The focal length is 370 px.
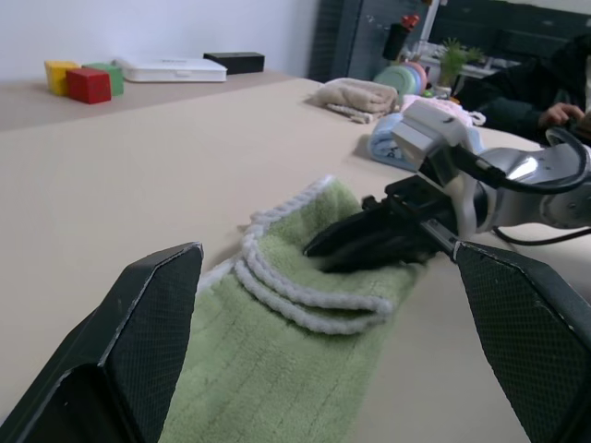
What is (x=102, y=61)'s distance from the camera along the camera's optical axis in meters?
0.621

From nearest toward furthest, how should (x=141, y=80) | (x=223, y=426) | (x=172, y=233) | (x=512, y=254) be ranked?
(x=512, y=254)
(x=223, y=426)
(x=172, y=233)
(x=141, y=80)

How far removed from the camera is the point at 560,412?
6.2 cm

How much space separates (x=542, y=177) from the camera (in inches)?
9.71

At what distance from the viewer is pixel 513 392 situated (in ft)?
0.246

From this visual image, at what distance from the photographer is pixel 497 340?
0.082m

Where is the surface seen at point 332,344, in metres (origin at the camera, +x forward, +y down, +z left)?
(0.192, 0.064, -0.020)

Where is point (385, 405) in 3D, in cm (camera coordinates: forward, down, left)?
(16.9, 8.6, -4.2)

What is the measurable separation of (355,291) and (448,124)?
119 millimetres

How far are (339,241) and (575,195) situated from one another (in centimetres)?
17.5

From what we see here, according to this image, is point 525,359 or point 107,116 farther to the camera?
point 107,116

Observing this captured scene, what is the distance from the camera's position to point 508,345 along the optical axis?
0.253 ft

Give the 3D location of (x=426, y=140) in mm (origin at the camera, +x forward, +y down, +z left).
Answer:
(225, -52, -81)

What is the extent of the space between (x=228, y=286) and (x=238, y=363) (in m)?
0.052

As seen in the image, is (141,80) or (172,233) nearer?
(172,233)

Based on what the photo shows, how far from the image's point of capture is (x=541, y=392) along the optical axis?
0.218 ft

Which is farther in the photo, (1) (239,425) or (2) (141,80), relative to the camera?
(2) (141,80)

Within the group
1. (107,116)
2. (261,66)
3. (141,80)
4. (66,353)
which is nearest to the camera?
(66,353)

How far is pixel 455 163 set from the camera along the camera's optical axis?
0.749 ft

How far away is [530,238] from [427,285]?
0.164m

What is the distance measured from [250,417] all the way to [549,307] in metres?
0.126

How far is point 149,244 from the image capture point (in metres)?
0.245
